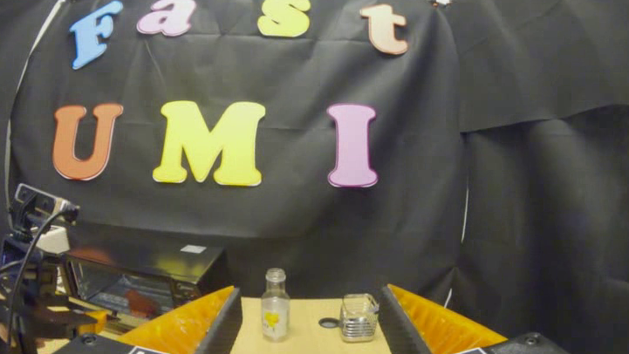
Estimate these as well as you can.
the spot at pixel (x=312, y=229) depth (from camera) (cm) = 86.3
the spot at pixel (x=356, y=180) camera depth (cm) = 88.2
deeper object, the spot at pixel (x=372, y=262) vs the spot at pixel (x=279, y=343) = spot at pixel (x=372, y=262)
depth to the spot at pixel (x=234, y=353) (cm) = 44.1
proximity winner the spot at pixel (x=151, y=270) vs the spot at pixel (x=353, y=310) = spot at pixel (x=151, y=270)
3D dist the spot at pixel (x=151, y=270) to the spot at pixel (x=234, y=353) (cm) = 25.2
